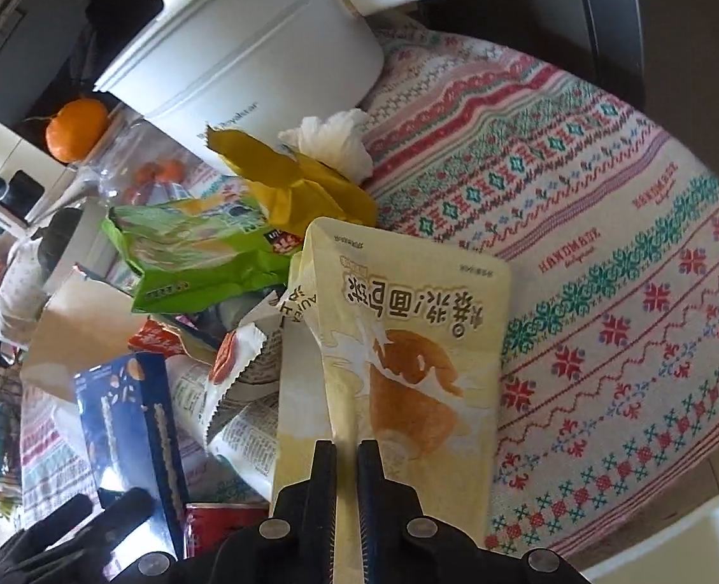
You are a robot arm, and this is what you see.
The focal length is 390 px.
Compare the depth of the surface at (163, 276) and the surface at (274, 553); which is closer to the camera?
the surface at (274, 553)
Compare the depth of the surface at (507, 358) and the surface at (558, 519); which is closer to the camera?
the surface at (558, 519)
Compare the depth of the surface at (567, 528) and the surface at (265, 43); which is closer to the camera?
the surface at (567, 528)
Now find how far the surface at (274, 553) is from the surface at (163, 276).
approx. 15.2 centimetres
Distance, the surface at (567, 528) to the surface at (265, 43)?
approx. 33.7 centimetres
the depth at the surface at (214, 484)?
approx. 22.6 centimetres
